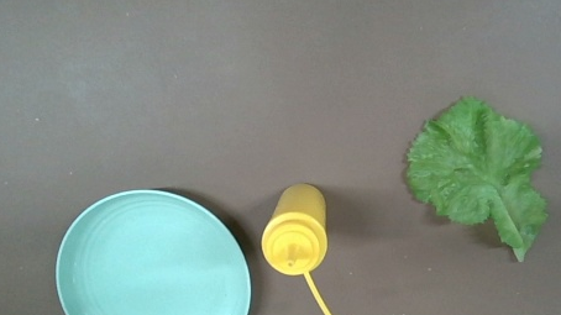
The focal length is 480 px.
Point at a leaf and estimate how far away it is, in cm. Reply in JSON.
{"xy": [473, 158], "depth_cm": 45.8}
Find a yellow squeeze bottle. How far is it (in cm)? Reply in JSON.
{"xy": [294, 232], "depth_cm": 33.4}
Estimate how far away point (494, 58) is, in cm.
44.7
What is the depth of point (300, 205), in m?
0.382
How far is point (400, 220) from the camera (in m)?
0.483
